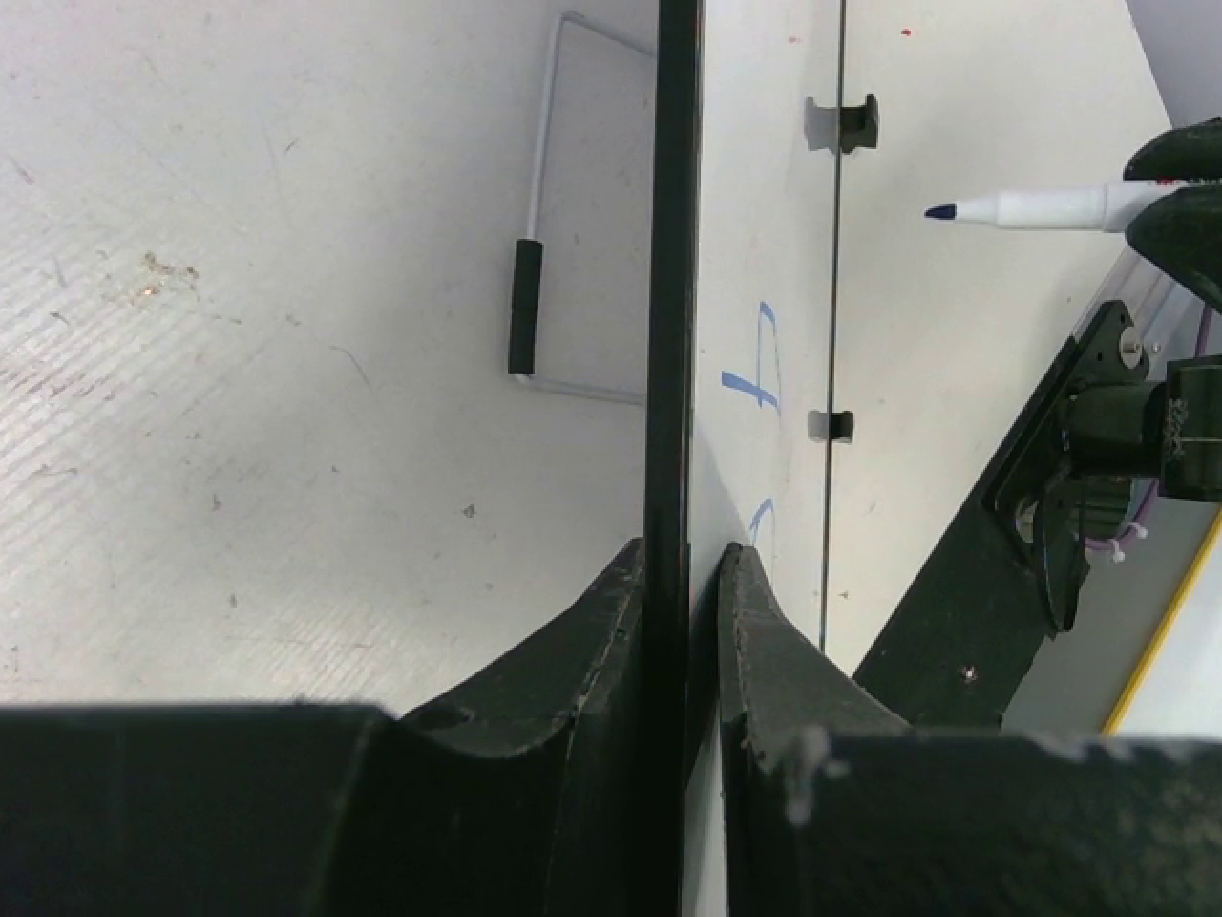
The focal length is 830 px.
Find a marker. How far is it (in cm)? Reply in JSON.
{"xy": [1093, 209], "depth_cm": 16.5}
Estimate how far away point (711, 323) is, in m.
0.121
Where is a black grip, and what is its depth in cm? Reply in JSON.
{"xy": [531, 253], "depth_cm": 32.9}
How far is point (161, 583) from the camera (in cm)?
26.4
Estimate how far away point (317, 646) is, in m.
0.292
